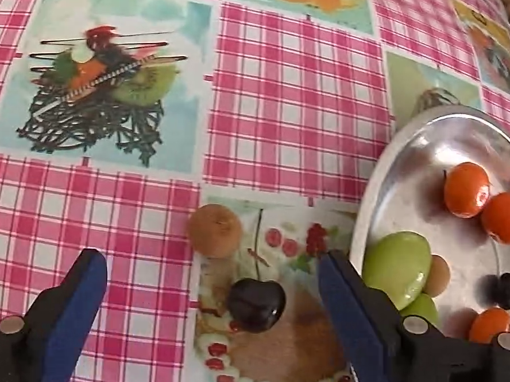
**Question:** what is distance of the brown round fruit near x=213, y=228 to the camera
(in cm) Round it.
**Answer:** 16 cm.

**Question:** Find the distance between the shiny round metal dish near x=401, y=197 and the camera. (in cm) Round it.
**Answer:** The depth is 20 cm.

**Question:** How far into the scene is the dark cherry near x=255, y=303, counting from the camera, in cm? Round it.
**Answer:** 15 cm, roughly.

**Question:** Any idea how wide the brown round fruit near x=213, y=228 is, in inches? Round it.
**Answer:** 1 in or so.

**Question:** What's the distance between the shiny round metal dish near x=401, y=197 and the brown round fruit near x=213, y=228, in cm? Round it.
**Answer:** They're about 13 cm apart.

